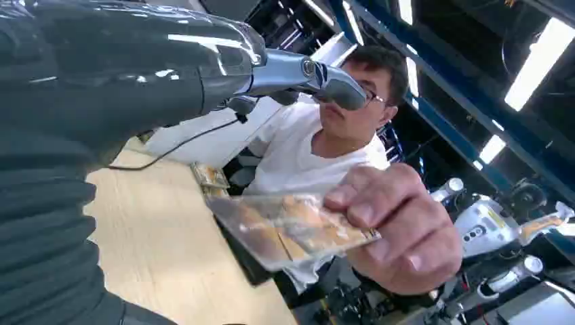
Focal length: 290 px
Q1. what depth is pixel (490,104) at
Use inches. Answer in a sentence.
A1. The camera is separated from pixel (490,104) by 127.8 inches.

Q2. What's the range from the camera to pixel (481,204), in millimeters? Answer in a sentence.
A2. From the viewpoint of this photo, pixel (481,204) is 1641 millimeters away.

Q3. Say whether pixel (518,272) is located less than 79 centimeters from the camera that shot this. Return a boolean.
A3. False

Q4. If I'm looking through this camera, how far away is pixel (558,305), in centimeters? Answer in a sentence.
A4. Pixel (558,305) appears at a camera distance of 400.6 centimeters.

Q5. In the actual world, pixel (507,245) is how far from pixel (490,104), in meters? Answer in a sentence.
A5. As the crow flies, pixel (507,245) to pixel (490,104) is 2.284 meters.

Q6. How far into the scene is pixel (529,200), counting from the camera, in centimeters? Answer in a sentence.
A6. In camera coordinates, pixel (529,200) has a depth of 163.1 centimeters.

